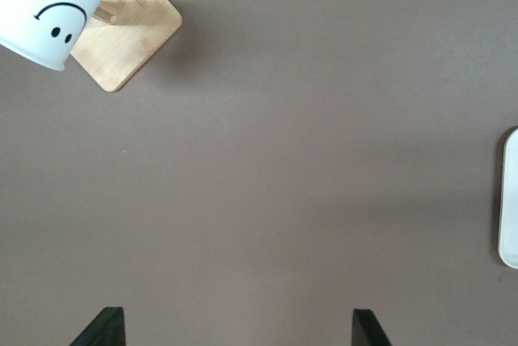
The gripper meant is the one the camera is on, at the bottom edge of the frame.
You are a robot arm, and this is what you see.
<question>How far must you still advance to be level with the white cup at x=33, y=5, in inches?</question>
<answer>About 5.8 in</answer>
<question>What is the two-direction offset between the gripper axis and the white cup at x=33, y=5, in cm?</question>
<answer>Left: 16.7 cm, then up: 18.7 cm</answer>
